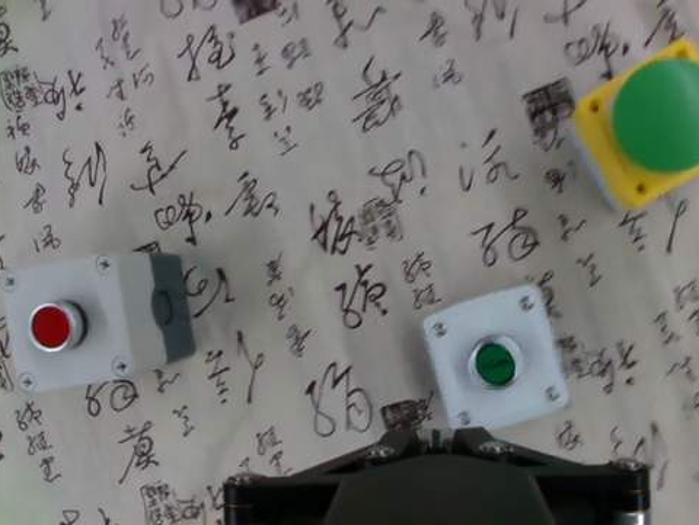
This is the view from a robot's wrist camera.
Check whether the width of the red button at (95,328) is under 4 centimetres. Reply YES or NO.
NO

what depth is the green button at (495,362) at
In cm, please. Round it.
36 centimetres

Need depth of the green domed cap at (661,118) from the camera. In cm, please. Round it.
35 centimetres

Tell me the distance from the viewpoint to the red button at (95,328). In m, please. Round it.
0.38 metres

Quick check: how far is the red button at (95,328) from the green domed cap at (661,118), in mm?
338 millimetres

